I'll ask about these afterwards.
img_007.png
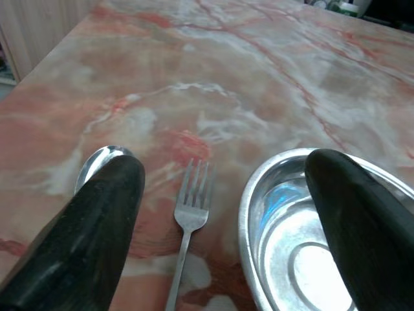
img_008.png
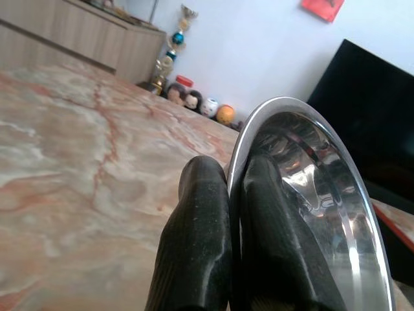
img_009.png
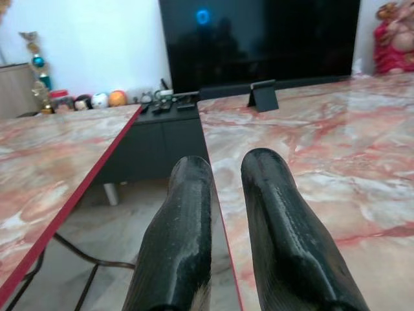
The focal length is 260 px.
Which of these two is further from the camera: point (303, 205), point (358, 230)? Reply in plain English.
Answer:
It would be point (358, 230).
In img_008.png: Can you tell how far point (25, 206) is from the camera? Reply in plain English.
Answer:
Point (25, 206) sits about 26.9 centimetres away.
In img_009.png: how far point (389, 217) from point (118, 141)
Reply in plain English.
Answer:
Roughly 57.5 centimetres.
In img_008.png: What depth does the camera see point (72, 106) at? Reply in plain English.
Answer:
Estimated at 51.9 centimetres.
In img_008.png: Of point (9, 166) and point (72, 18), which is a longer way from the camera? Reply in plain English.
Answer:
My answer is point (72, 18).
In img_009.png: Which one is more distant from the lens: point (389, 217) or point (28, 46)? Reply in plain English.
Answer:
I think point (28, 46).
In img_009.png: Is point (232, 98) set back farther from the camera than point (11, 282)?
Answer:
Yes
